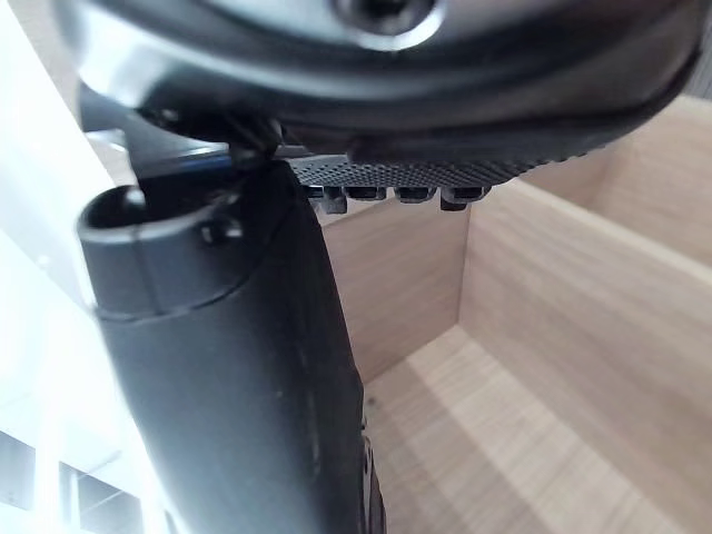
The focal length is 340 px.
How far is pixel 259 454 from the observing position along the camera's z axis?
58 mm

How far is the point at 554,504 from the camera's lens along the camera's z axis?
0.32 m

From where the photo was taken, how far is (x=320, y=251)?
68mm

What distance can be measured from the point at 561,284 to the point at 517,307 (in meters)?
0.07

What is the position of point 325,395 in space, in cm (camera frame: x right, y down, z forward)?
(-0.7, 2.5, 6.7)

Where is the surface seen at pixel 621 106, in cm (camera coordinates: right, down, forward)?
(3.9, -2.5, 5.0)

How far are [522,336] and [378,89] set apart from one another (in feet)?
1.27

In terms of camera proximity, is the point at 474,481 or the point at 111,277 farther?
the point at 474,481

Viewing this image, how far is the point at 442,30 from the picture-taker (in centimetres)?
4.3

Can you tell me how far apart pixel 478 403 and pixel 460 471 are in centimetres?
8.5

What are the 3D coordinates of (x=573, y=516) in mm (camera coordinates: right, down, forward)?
(197, 228, 310)

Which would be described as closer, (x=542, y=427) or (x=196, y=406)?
(x=196, y=406)

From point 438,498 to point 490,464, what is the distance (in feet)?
0.22

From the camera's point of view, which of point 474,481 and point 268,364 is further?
point 474,481

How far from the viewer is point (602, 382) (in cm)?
30.7

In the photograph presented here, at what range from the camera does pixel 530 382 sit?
1.315 ft

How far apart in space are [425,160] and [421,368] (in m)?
0.42

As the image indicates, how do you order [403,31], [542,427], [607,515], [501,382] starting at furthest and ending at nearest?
[501,382], [542,427], [607,515], [403,31]

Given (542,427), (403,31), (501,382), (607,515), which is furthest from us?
(501,382)

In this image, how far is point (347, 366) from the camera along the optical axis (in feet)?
0.26

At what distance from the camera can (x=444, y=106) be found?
5.1cm

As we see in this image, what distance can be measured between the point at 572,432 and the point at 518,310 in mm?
151

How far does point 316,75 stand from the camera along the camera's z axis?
0.149 ft
